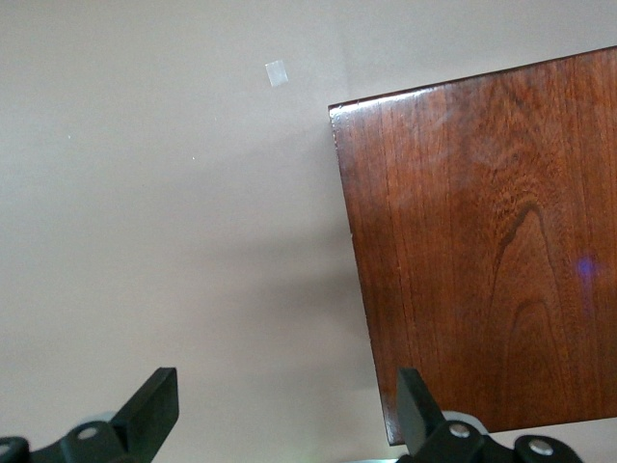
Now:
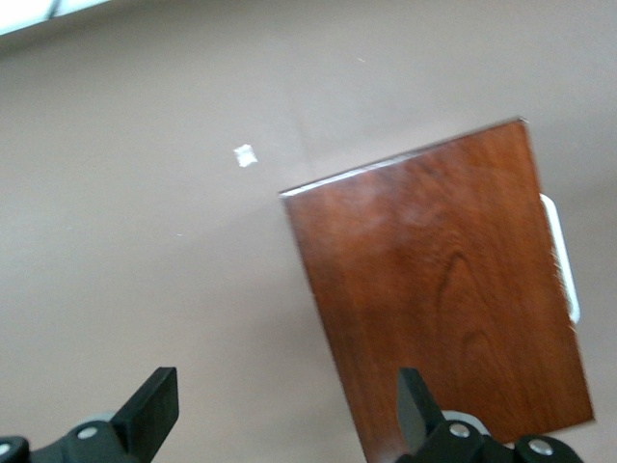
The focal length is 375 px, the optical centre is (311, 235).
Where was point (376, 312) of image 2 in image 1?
[423, 263]
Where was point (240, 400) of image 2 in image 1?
[243, 345]
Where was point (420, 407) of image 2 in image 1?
on the gripper
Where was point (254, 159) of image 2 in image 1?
[287, 78]
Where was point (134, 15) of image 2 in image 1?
out of view
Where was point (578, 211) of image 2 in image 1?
out of view
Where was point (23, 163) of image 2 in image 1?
[15, 53]
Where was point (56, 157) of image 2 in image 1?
[54, 51]
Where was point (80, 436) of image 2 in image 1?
on the gripper
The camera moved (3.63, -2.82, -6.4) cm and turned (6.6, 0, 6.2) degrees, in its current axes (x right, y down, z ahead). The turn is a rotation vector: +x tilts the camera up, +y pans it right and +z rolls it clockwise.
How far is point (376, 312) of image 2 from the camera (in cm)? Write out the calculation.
Same point in image 1: (423, 263)
Lens distortion: small
Corrected for the turn = (423, 263) rotated by (-6.6, 0, -6.2) degrees = (429, 294)
Parallax in x = 429 - 376 = 53 px
Pixels from centre = 429 - 311 = 118 px
Depth = (focal length · move right - pixels from centre · move ahead) / parallax = (375 · 3.63 - 118 · (-6.4)) / 53 = (1361.25 - (-755.2)) / 53 = 2116.45 / 53 = 39.9 cm
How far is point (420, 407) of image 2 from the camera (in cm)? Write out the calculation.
Same point in image 1: it moves with the camera, so can't triangulate
Depth ≈ 11.6 cm
